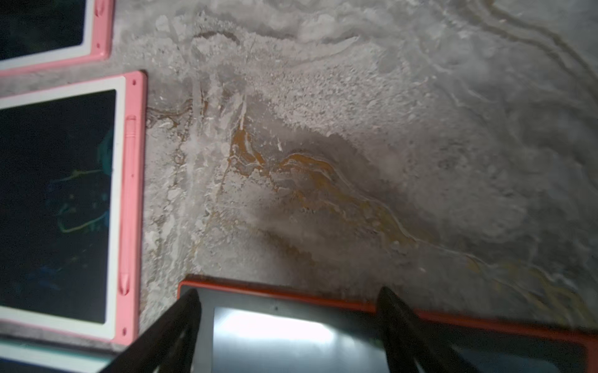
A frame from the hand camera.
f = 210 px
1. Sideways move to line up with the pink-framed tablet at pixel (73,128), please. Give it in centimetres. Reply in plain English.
Roughly 18.3 cm left for the pink-framed tablet at pixel (73,128).
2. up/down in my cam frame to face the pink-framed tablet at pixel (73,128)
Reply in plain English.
That's a move up.
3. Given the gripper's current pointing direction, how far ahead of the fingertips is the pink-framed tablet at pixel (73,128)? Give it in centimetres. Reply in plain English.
11.1 cm more.
